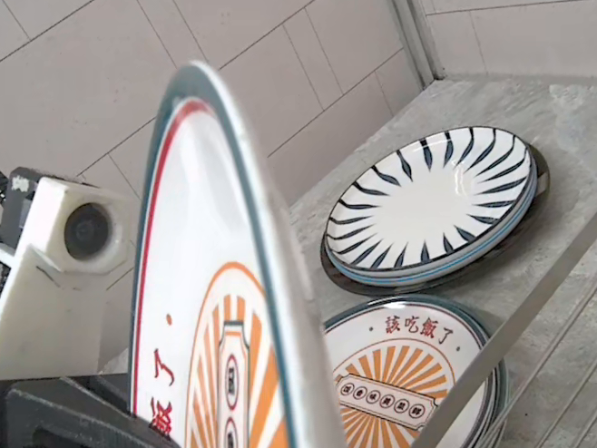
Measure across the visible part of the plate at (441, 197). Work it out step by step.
Real size ≈ 20.3 cm
Opposite edges: (330, 256), (530, 157)
Size in pixels = sqrt((530 - 330)^2 + (256 - 157)^2) = 223 px
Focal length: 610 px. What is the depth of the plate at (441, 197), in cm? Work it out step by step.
Depth = focal length * real size / size in pixels = 610 * 20.3 / 223 = 55.5 cm
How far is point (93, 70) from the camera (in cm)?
68.0
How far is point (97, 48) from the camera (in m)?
0.677
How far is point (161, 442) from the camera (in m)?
0.192
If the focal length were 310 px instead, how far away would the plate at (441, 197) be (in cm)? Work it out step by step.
Depth = focal length * real size / size in pixels = 310 * 20.3 / 223 = 28.2 cm
